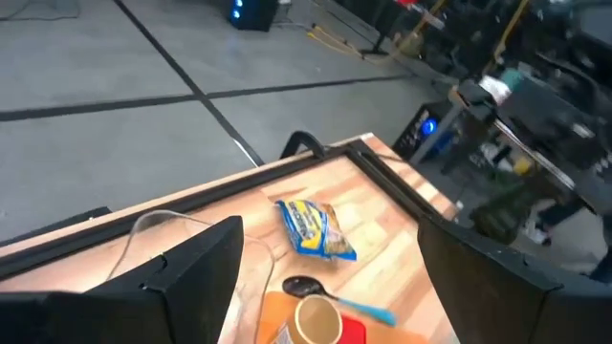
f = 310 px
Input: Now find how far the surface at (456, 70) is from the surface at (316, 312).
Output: I'd say 4.89 m.
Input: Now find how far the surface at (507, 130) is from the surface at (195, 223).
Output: I'd say 0.46 m.
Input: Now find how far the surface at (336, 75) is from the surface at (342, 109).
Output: I'd say 0.77 m.
